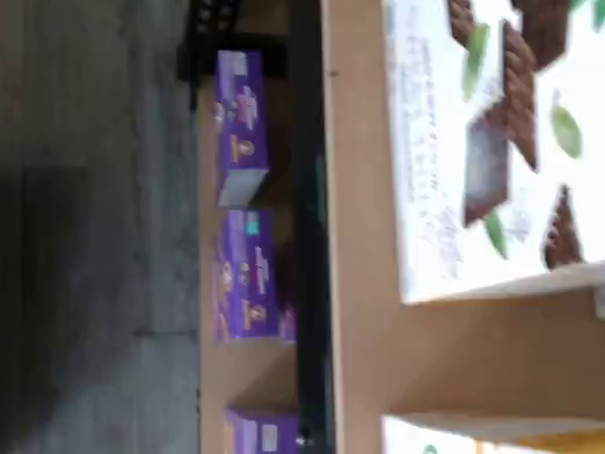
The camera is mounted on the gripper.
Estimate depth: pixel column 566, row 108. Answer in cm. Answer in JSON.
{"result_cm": 17.7}
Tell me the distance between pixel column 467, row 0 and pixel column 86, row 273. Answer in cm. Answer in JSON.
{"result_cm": 82.3}
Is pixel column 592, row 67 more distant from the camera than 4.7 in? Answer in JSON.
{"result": true}
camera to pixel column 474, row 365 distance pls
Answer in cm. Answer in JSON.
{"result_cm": 29.5}
